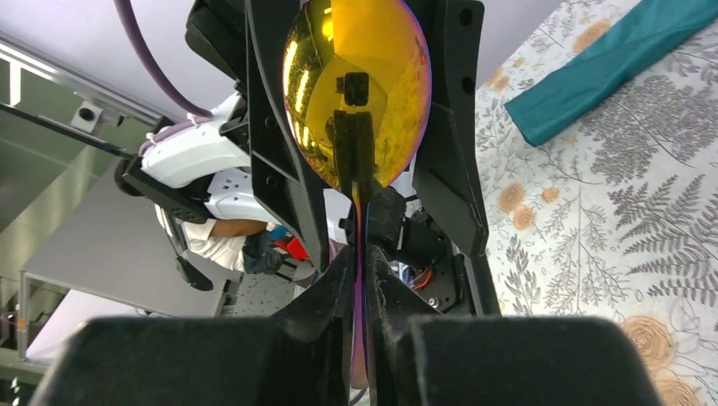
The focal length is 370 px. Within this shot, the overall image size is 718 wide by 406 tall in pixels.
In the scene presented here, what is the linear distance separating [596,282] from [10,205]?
4.398 metres

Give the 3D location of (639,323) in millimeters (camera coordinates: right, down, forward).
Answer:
(213, 90, 278)

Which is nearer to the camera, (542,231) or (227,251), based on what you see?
(542,231)

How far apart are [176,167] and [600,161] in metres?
0.454

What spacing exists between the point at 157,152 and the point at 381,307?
16.20 inches

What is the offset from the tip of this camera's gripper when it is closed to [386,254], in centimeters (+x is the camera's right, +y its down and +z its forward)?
(3.2, 4.2, 32.4)

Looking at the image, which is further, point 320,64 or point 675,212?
point 675,212

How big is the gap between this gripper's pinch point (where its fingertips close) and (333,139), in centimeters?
5.8

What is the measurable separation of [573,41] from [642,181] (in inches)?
9.68

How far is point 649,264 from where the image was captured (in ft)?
0.949

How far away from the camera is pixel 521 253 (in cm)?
40.3

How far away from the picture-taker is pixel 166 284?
2078 mm

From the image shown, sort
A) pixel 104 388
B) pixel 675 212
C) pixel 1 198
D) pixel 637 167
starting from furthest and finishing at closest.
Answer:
pixel 1 198 → pixel 637 167 → pixel 675 212 → pixel 104 388

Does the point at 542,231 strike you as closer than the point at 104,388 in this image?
No

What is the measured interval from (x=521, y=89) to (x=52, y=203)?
408.4cm

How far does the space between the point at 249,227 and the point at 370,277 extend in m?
1.832

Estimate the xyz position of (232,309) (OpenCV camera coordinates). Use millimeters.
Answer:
(-804, 637, 2257)

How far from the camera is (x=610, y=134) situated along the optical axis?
1.206ft

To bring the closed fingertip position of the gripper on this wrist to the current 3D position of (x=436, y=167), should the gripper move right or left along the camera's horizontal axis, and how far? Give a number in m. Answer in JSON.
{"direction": "right", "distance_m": 0.036}

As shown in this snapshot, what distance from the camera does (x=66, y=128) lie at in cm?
64.6

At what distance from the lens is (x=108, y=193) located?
2151 mm

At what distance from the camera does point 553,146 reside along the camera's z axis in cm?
42.8

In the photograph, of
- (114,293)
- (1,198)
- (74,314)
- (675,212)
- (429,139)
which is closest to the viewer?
(429,139)

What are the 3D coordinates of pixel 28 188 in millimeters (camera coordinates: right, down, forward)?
(-2886, -164, 3128)

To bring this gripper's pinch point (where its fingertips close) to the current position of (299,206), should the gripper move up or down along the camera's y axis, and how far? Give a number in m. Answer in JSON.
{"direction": "up", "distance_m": 0.018}

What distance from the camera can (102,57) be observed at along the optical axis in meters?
0.670

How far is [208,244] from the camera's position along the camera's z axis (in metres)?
1.913
